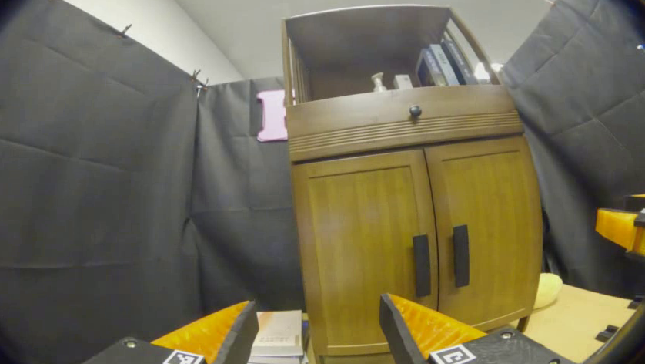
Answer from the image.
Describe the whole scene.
A brown wooden cabinet with two closed doors, a drawer and an open top shelf stands in front of dark fabric hung around the area. A few books and small items sit on the shelf, and a pink object hangs beside the cabinet. Orange and black gripper fingers with printed markers reach in from the bottom edge, near a stack of books or papers.
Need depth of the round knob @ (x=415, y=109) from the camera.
0.544 m
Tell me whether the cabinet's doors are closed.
Yes, both cabinet doors are closed.
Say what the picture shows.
The picture shows a brown wooden cabinet surrounded by dark fabric, with orange and black gripper fingers in the foreground.
